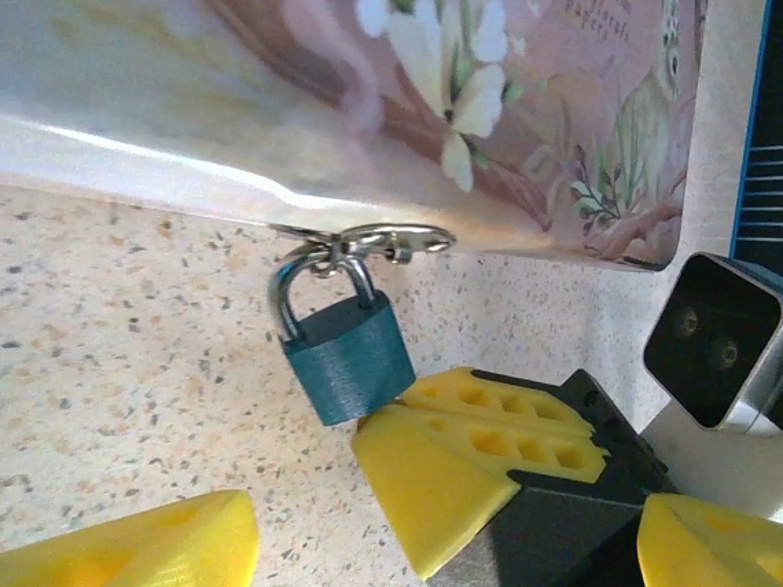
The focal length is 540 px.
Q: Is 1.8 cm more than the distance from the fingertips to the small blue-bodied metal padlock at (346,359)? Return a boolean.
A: False
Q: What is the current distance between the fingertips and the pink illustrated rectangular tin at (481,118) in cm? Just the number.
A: 6.8
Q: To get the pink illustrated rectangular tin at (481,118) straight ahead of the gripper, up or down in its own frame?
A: up
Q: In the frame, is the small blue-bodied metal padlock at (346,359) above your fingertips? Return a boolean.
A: True
